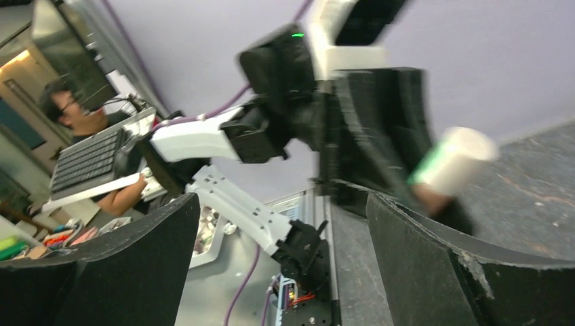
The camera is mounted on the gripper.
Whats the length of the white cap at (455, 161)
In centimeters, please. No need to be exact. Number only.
4
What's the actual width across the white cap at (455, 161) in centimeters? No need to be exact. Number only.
3
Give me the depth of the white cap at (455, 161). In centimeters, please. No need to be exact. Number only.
15
